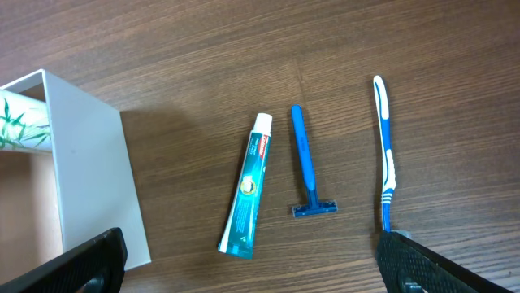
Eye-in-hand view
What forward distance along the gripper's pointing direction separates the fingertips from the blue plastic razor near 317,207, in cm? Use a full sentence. Along where the gripper points, the separation between its tips and the blue plastic razor near 317,207 is 13.0 cm.
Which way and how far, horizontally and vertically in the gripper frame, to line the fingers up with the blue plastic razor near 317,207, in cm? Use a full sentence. In the end effector's frame, pointing the fingers straight at the blue plastic razor near 317,207 calls for a shift of 5.5 cm to the right and 8.5 cm down.
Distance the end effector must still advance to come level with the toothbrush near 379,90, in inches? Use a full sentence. Measured along the approach axis, the fingertips are short of the toothbrush near 379,90 by 7.7 in.
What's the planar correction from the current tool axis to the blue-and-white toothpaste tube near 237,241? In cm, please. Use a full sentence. To center the blue-and-white toothpaste tube near 237,241 on the tool axis, the gripper moves 2.0 cm to the left and 11.9 cm down.
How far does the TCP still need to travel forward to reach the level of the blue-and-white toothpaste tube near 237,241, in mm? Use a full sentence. Only counting the approach direction, the blue-and-white toothpaste tube near 237,241 is forward of the fingertip plane by 122 mm.
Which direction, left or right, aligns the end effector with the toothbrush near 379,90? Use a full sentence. Horizontally, the toothbrush near 379,90 is offset from the gripper to the right.
